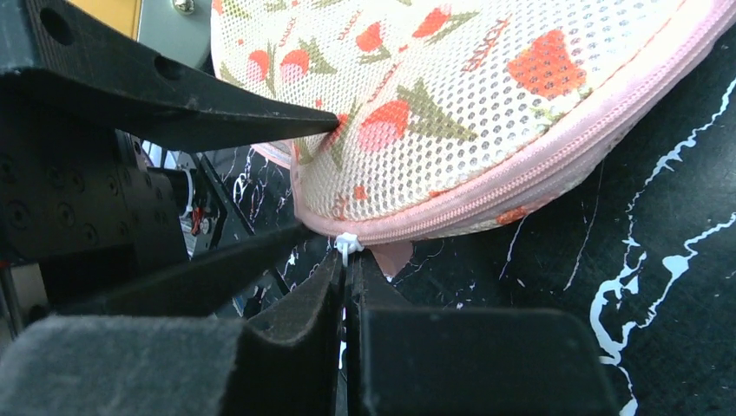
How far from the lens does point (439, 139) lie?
0.382 feet

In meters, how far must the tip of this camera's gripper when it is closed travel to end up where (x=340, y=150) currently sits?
0.042

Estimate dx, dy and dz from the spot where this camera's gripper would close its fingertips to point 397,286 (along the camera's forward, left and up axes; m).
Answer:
(0.077, -0.025, -0.028)

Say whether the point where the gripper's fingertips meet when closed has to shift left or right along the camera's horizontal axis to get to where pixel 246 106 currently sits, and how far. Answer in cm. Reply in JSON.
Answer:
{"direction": "left", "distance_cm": 3.5}

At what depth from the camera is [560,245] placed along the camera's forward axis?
0.158 metres

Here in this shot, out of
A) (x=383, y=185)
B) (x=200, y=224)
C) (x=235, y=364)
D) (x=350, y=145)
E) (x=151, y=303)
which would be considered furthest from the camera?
(x=200, y=224)

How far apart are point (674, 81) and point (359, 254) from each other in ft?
0.320

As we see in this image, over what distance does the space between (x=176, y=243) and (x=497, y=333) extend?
153mm

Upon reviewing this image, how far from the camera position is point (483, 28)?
0.422ft

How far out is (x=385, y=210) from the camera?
4.78 inches

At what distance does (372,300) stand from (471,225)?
0.043 m

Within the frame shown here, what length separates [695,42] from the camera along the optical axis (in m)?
0.085

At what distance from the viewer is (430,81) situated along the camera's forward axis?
0.426ft

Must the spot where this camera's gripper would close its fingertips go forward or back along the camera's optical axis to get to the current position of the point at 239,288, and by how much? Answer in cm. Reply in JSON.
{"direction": "back", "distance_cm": 2.6}

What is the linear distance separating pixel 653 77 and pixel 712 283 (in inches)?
3.18

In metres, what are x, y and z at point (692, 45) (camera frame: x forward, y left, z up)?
(0.085, -0.074, 0.038)

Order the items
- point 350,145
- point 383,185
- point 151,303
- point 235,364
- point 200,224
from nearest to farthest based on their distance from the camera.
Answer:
point 235,364, point 151,303, point 383,185, point 350,145, point 200,224

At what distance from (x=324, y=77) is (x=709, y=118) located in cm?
15.4

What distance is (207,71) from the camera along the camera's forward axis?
0.472 metres

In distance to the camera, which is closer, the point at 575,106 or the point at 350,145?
the point at 575,106

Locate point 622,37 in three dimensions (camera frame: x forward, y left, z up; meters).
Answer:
(0.094, -0.064, 0.044)

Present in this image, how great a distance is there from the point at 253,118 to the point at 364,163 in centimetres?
4.3

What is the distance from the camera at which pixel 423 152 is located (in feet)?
0.387

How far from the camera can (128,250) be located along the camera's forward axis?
0.400 ft

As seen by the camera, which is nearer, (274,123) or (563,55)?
(563,55)

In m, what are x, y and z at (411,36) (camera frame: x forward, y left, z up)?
(0.162, -0.019, 0.076)

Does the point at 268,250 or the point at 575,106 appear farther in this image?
the point at 268,250
